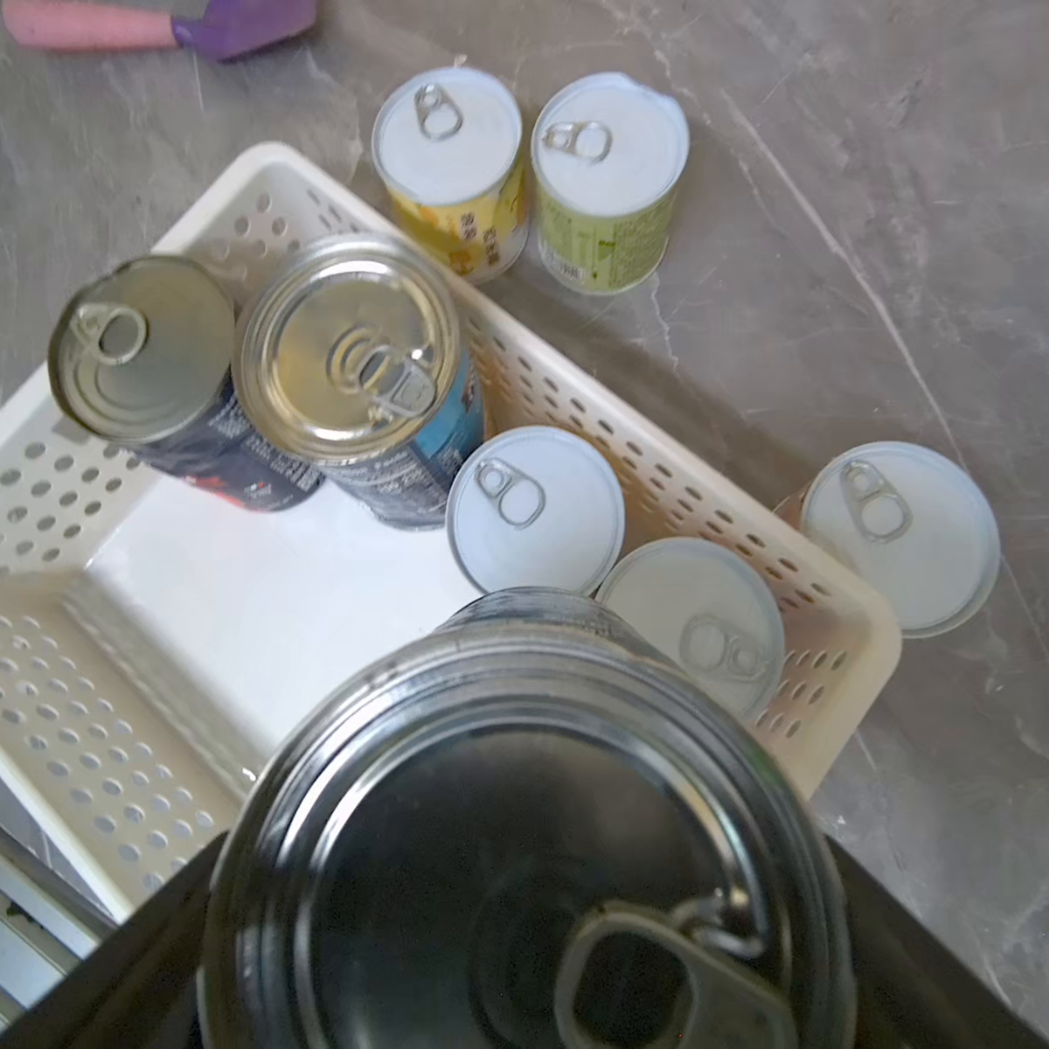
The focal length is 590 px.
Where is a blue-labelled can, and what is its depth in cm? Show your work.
Location: (352, 365)
Opposite edges: (312, 463), (443, 279)
Span in pixels = sqrt((443 - 312)^2 + (463 - 279)^2) = 226 px
Real span: about 8.0 cm
Depth = focal length * real span / span in pixels = 590 * 8.0 / 226 = 20.9 cm
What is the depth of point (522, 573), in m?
0.25
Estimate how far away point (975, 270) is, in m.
0.33
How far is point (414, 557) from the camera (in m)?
0.31
